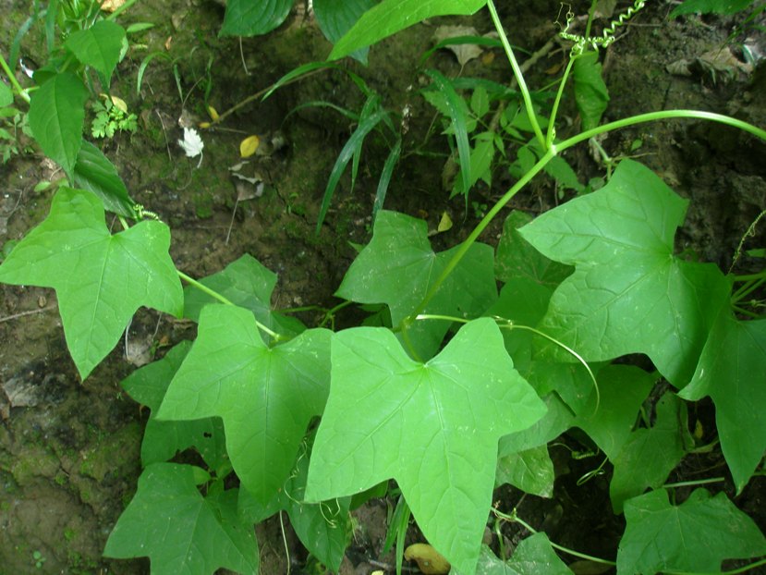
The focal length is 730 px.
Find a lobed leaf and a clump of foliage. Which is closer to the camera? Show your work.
Lobed leaf: at (628, 276), depth ≈ 42.5 cm
Clump of foliage: at (112, 118), depth ≈ 59.2 cm
Comparison: 42.5 < 59.2
Answer: lobed leaf
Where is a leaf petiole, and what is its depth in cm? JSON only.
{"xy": [224, 300], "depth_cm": 47.5}
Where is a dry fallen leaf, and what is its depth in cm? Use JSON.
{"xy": [459, 48], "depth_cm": 64.3}
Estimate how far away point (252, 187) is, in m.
0.627
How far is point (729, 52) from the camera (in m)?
0.593
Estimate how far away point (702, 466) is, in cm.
56.0
